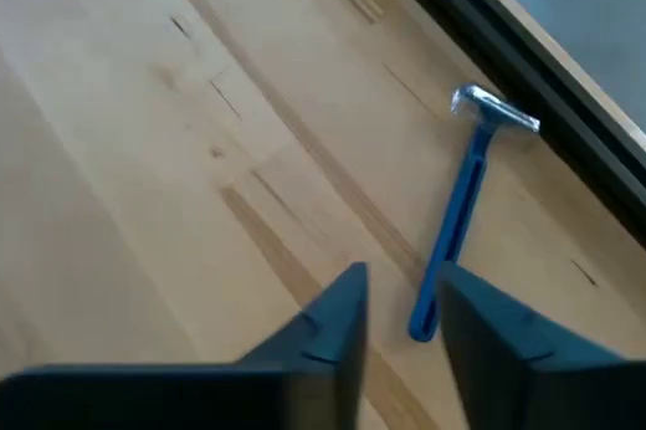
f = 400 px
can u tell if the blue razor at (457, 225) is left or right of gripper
right
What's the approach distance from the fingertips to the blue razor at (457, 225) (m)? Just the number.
0.069
